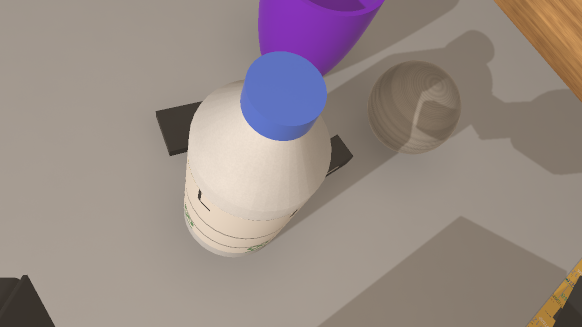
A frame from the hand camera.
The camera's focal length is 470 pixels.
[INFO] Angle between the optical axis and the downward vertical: 25°
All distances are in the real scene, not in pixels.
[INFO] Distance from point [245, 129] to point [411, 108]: 15.9 centimetres
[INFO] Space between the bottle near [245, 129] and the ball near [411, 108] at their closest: 7.7 centimetres
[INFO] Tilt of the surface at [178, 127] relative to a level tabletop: 0°
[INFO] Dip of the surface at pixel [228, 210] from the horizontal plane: 90°
